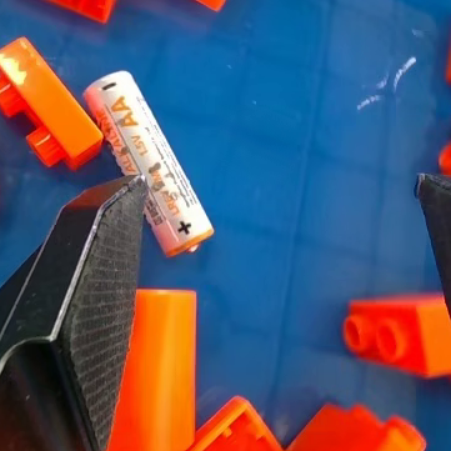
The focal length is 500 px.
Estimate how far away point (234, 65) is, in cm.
15.6
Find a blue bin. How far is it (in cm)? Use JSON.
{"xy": [304, 103], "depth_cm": 16.0}
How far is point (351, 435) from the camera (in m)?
0.121
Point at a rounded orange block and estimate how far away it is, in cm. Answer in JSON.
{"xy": [154, 417], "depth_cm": 10.6}
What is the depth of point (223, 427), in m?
0.118
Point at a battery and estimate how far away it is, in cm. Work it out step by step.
Position in the image: (181, 226)
Opposite edges: (104, 78), (193, 249)
Size in pixels = √((193 - 104)² + (249 - 78)²) = 193 px
Real size ≈ 5.1 cm
Distance from the camera = focal length × real size / size in pixels = 500 × 5.1 / 193 = 13.2 cm
